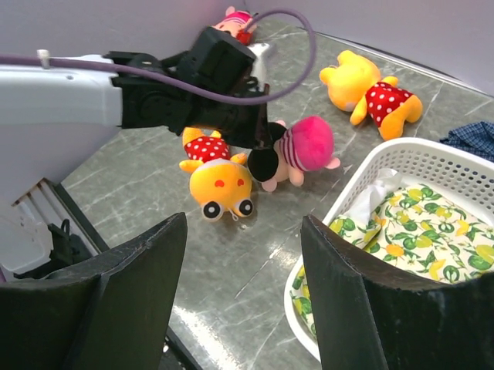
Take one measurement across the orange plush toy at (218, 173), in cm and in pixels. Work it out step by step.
Actual span ≈ 10.3 cm
Edge pixels: (192, 174), (249, 172)
Span in pixels = √((249 - 192)² + (174 - 172)²) = 57 px
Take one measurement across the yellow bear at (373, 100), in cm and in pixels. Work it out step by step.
Actual span ≈ 17.1 cm
Edge pixels: (337, 67), (403, 127)
Span in pixels = √((403 - 337)² + (127 - 67)²) = 89 px
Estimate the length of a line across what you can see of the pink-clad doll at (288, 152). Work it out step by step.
Actual span ≈ 15.0 cm
Edge pixels: (247, 161), (333, 144)
Span in pixels = √((333 - 247)² + (161 - 144)²) = 88 px
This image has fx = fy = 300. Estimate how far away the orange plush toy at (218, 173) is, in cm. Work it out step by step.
Distance = focal length × actual span / span in pixels = 300 × 10.3 / 57 = 54.2 cm
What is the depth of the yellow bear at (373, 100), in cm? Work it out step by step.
Distance = focal length × actual span / span in pixels = 300 × 17.1 / 89 = 57.6 cm
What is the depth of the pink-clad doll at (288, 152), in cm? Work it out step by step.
Distance = focal length × actual span / span in pixels = 300 × 15.0 / 88 = 51.1 cm
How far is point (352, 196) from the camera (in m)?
0.467
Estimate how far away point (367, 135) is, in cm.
59.6
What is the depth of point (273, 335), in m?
0.460
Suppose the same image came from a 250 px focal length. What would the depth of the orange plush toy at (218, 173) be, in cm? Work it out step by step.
Distance = focal length × actual span / span in pixels = 250 × 10.3 / 57 = 45.2 cm
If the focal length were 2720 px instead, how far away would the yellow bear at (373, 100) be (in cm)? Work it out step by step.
Distance = focal length × actual span / span in pixels = 2720 × 17.1 / 89 = 522.6 cm
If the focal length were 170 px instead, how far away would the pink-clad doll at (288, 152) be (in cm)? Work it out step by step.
Distance = focal length × actual span / span in pixels = 170 × 15.0 / 88 = 29.0 cm
